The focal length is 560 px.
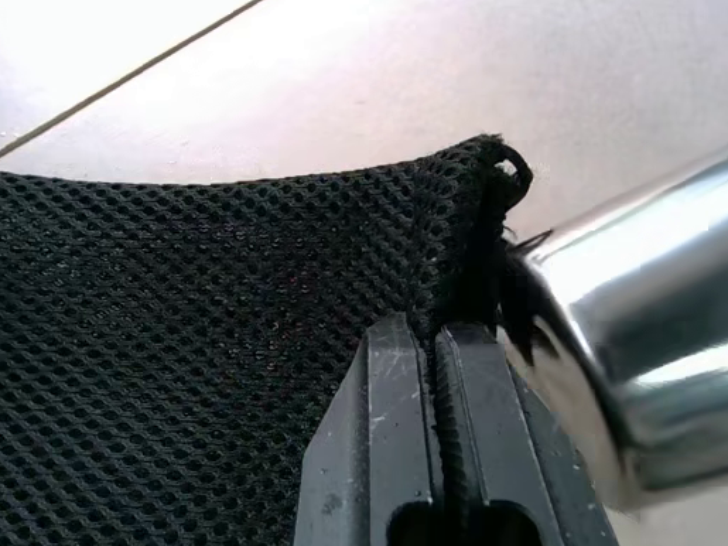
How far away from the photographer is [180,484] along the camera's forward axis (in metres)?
0.089

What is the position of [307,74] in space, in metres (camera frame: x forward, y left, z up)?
(0.211, 0.021, 0.074)

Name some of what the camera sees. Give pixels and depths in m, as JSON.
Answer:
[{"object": "black drawstring pouch", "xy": [171, 384], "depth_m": 0.099}]

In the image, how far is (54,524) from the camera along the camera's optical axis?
86 millimetres

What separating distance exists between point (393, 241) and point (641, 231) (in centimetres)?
4.3

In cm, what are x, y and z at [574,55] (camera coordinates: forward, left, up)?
(25.8, -9.7, 10.0)

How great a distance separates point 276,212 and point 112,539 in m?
0.065

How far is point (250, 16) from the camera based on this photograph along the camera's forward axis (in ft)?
0.711

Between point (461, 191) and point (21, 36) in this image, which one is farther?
point (21, 36)

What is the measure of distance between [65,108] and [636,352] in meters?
0.179

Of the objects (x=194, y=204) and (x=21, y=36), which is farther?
(x=21, y=36)

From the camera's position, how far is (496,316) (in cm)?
8.8

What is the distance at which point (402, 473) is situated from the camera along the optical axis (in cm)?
5.5

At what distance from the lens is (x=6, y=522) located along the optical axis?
0.284 feet

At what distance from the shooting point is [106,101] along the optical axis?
0.184 meters

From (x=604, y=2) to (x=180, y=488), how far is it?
30.1 centimetres

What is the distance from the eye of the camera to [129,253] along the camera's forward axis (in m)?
0.111

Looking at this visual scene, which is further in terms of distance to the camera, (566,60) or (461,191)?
(566,60)
